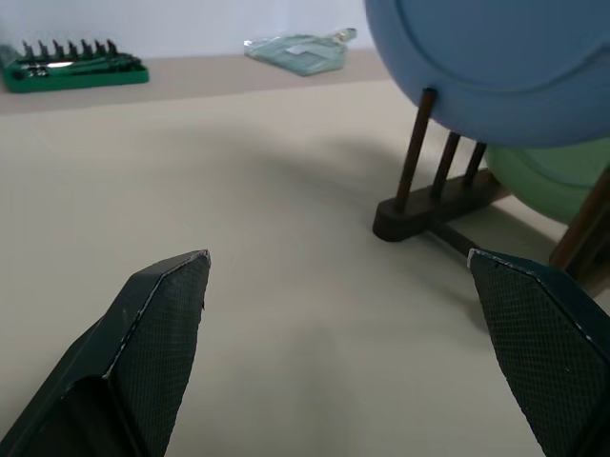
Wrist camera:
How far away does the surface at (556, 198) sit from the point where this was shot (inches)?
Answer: 9.3
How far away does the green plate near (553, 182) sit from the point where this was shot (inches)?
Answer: 9.3
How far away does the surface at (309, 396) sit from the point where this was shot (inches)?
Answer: 5.8
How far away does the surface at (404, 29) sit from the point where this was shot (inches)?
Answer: 8.1
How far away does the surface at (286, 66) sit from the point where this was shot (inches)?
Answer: 24.5
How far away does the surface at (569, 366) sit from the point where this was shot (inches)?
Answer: 2.5
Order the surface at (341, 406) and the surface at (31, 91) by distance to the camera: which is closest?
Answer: surface at (341, 406)
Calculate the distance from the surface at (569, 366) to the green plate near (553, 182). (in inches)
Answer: 8.3
